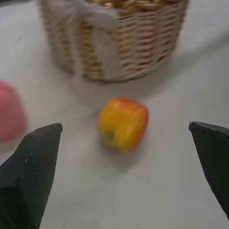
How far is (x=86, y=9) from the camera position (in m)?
0.17

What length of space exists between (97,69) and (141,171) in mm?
129

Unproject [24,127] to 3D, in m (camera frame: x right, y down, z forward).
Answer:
(-0.101, 0.014, 0.206)

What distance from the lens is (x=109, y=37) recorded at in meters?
0.19

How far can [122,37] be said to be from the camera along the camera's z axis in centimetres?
18.7

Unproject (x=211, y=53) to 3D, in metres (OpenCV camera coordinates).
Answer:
(0.151, -0.096, 0.301)

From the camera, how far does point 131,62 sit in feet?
0.69

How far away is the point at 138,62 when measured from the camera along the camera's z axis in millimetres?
216

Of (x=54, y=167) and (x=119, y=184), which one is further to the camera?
(x=119, y=184)

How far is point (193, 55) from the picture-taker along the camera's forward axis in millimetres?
299

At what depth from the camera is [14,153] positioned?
0.211 feet

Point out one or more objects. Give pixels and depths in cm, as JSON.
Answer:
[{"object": "mango", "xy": [122, 123], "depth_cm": 17.6}]

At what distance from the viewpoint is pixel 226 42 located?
318mm

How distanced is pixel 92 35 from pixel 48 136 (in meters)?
0.14

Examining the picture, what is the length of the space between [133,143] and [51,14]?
0.574ft

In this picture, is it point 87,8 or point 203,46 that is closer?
point 87,8

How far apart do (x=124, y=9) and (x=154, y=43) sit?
0.180ft

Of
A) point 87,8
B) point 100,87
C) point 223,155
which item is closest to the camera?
point 223,155
